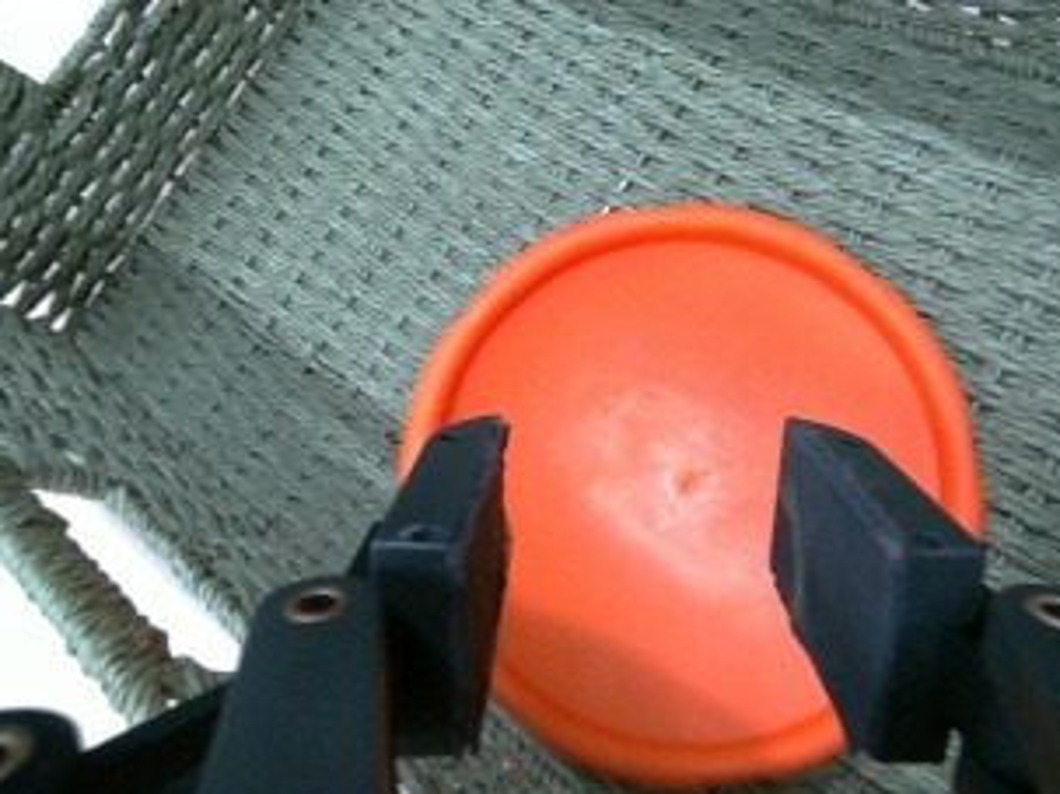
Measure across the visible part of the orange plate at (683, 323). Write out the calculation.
Physical size: about 15.1 cm
Edges: (530, 725), (828, 243)
Size in pixels = sqrt((828 - 530)^2 + (725 - 243)^2) = 567 px
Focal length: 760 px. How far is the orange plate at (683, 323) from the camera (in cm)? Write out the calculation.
Distance from the camera = focal length * physical size / size in pixels = 760 * 15.1 / 567 = 20.2 cm
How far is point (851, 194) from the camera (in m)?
0.234
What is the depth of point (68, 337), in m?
0.324
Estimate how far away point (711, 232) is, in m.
0.214
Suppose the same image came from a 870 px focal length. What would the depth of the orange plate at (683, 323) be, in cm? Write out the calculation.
Distance from the camera = focal length * physical size / size in pixels = 870 * 15.1 / 567 = 23.2 cm
